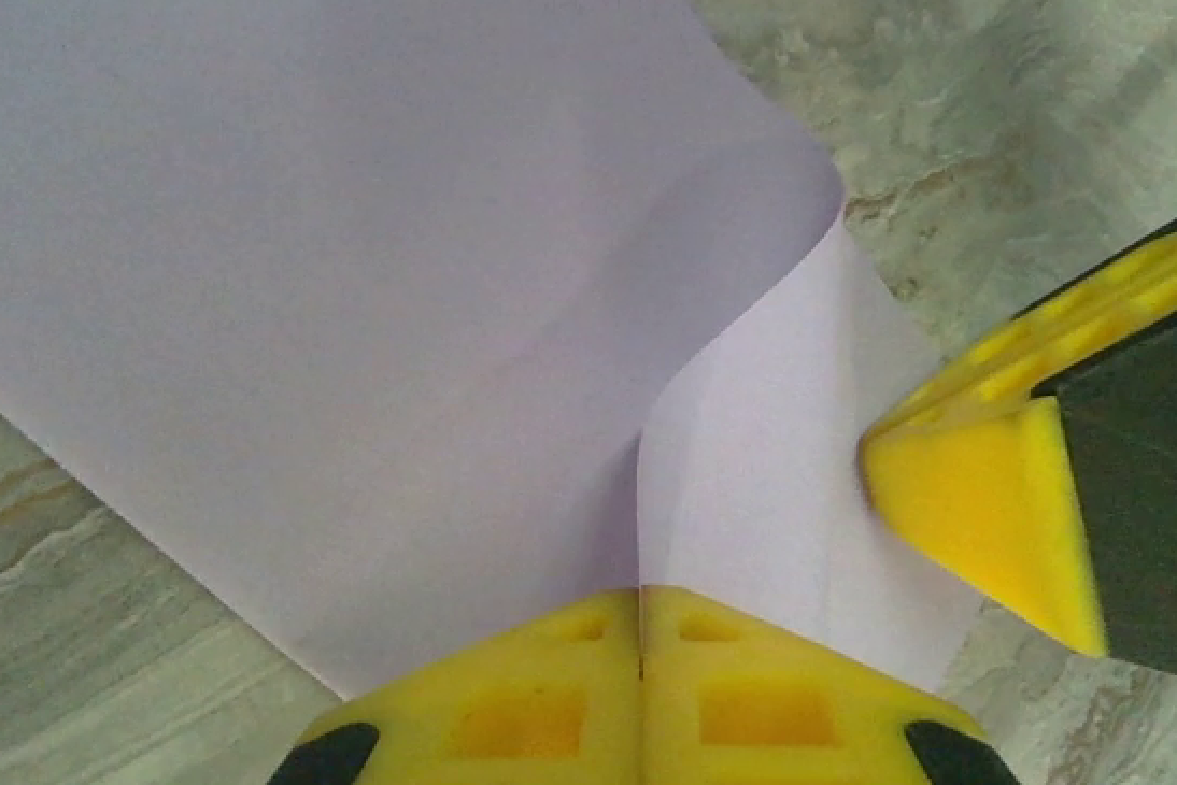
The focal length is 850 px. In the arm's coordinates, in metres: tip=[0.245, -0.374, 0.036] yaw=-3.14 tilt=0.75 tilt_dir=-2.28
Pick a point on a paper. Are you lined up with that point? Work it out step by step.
Paper: at (313, 168)
Spot straight below the gripper: (555, 599)
Offset right in the image ≈ -0.032 m
Offset up in the image ≈ 0.053 m
Image right, in the arm's axes = (cos(yaw), sin(yaw)) = (cos(-3.14), sin(-3.14)) = (-1.000, -0.002)
Image up, in the arm's axes = (-sin(yaw), cos(yaw)) = (0.002, -1.000)
Move = offset right * image right + offset up * image up = -0.032 * (-1.000, -0.002) + 0.053 * (0.002, -1.000) = (0.032, -0.053) m
Goal = tip + move = (0.245, -0.374) + (0.032, -0.053) = (0.277, -0.427) m
Length of the move = sqrt(0.032^2 + (-0.053)^2) = 0.062 m
Lined up (within 0.02 m)? 0.062 >= 0.02, so no
